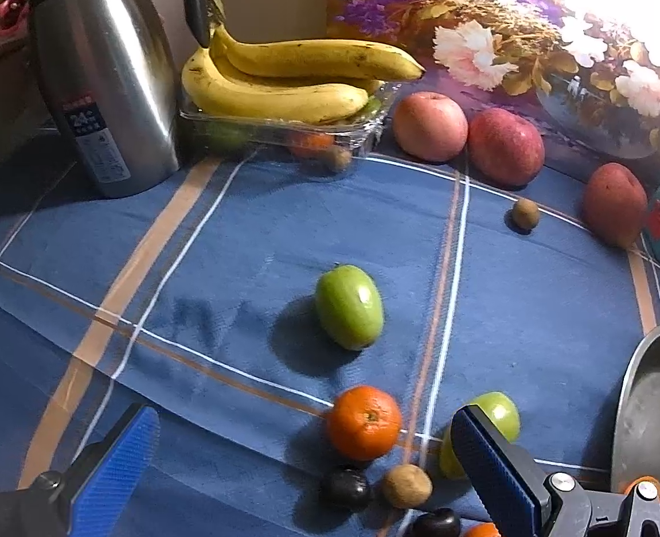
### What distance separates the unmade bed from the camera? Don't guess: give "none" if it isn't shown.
none

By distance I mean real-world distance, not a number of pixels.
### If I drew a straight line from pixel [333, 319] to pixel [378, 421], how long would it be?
I get 6.2cm.

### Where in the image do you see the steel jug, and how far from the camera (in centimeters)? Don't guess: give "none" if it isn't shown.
[107, 70], 20.0cm

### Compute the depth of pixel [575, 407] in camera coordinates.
The depth is 18.4cm.

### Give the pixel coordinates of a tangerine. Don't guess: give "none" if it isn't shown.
[363, 421]

